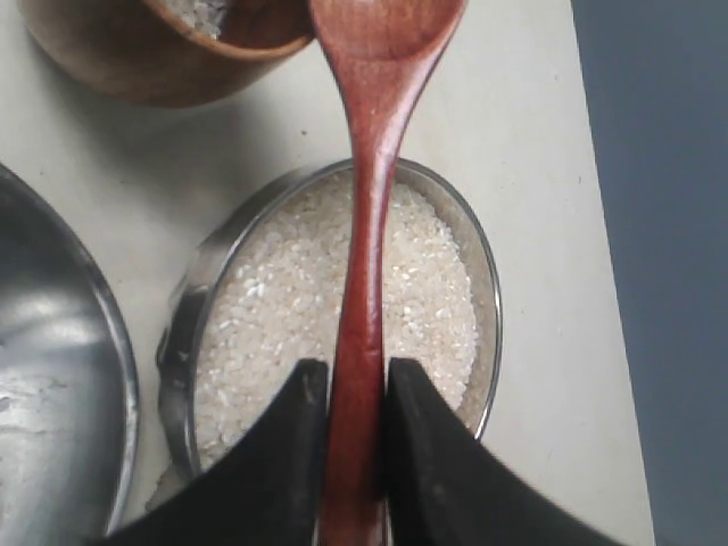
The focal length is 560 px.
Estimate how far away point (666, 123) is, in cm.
41.6
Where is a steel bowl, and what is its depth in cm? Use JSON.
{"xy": [193, 298], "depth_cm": 14.9}
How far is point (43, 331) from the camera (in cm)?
17.4
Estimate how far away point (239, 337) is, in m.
0.157
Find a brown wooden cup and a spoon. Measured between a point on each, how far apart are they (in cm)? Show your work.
Brown wooden cup: at (127, 48), depth ≈ 13.2 cm
Spoon: at (382, 46), depth ≈ 11.5 cm
Gap in the image plane ≈ 5.9 cm
Depth gap = 13.2 - 11.5 = 1.7 cm
Distance = √(gap in the image plane² + depth gap²) = √(5.9² + 1.7²) = 6.1 cm
